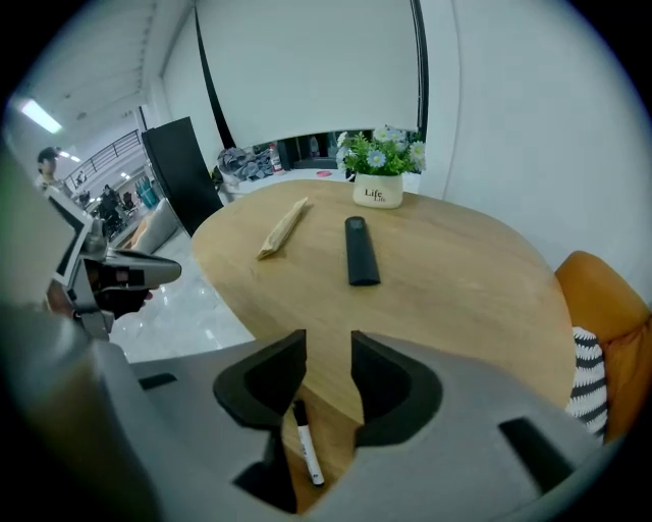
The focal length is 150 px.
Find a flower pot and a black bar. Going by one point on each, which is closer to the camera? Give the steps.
Flower pot: at (379, 173), depth ≈ 30.2 cm
Black bar: at (358, 250), depth ≈ 23.6 cm
Depths: 23.6 < 30.2
Answer: black bar
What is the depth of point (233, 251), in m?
0.298
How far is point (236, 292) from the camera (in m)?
0.220
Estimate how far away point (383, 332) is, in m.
0.157
